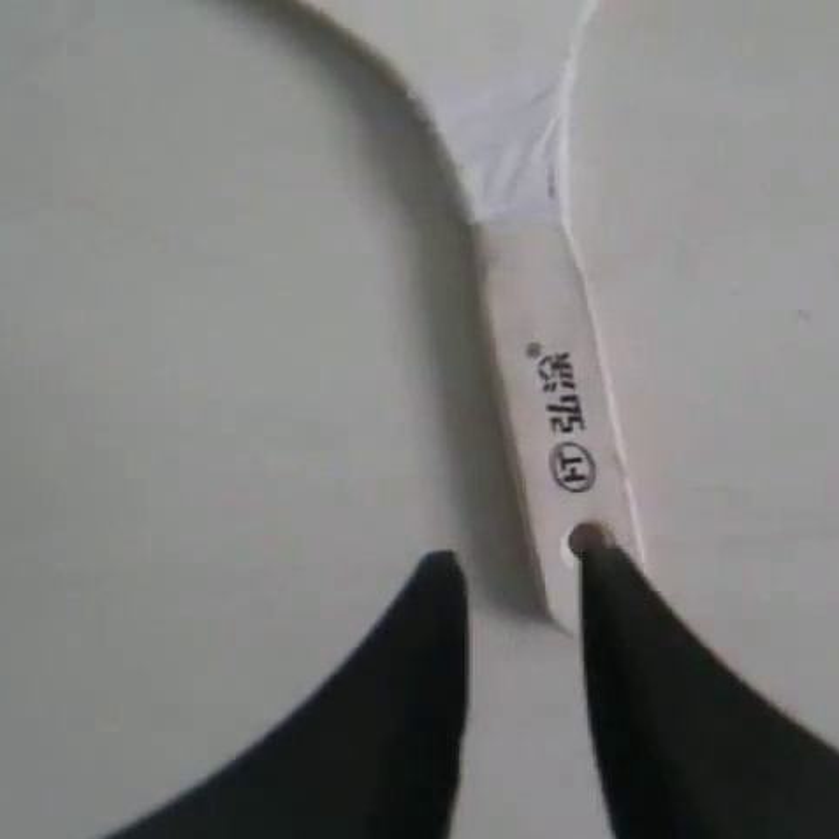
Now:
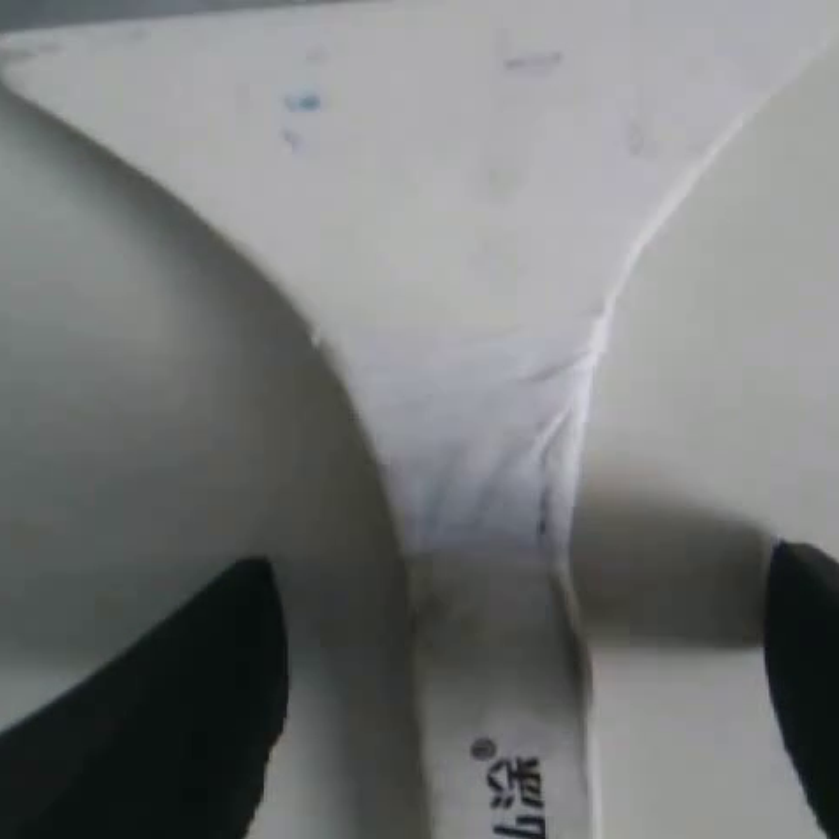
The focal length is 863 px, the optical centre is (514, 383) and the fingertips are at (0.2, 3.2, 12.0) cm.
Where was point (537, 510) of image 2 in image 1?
[547, 181]
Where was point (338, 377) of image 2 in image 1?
[423, 117]
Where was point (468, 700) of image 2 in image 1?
[520, 316]
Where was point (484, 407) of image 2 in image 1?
[507, 120]
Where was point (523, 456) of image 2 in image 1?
[535, 147]
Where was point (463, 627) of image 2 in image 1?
[511, 267]
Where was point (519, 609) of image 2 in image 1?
[543, 251]
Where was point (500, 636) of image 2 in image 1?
[534, 271]
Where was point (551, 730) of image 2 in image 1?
[573, 330]
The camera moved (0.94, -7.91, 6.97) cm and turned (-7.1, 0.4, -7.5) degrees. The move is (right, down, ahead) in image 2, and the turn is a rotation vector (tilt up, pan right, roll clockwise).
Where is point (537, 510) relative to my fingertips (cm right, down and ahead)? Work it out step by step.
Same point in image 1: (547, 181)
Lens distortion: small
With the camera's turn undone = (547, 181) rotated by (7.1, -0.4, 7.5) degrees = (576, 71)
Shift in y = 71 - 510 = -439 px
Pixels from centre = 71 - 383 = -312 px
Depth = (focal length * move down - pixels from centre * move ahead) / shift = (863 * (-7.91) - (-312) * 6.97) / (-439) = (-6826.33 - (-2174.64)) / (-439) = -4651.69 / (-439) = 10.6 cm
Right of the camera = (x - centre x) * depth / focal length = (537 - 514) * 10.6 / 863 = 0.3 cm
Down from the camera = (y - centre y) * depth / focal length = (510 - 383) * 10.6 / 863 = 1.6 cm
From the fingertips = (right, down, depth) - fingertips = (0.3, 1.6, 10.6) - (0.2, 3.2, 12.0) = (0.1, -1.6, -1.4) cm
Between the fingers? no
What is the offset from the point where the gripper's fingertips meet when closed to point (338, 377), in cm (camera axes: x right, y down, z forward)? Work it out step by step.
Same point in image 1: (423, 117)
Lens distortion: small
With the camera's turn undone = (423, 117) rotated by (7.1, -0.4, 7.5) degrees = (457, -16)
Shift in y = -16 - 377 = -393 px
Pixels from centre = -16 - 383 = -399 px
Depth = (focal length * move down - pixels from centre * move ahead) / shift = (863 * (-7.91) - (-399) * 6.97) / (-393) = (-6826.33 - (-2781.03)) / (-393) = -4045.3 / (-393) = 10.3 cm
Right of the camera = (x - centre x) * depth / focal length = (338 - 514) * 10.3 / 863 = -2.1 cm
Down from the camera = (y - centre y) * depth / focal length = (377 - 383) * 10.3 / 863 = -0.1 cm
From the fingertips = (right, down, depth) - fingertips = (-2.1, -0.1, 10.3) - (0.2, 3.2, 12.0) = (-2.3, -3.3, -1.7) cm
Between the fingers? no
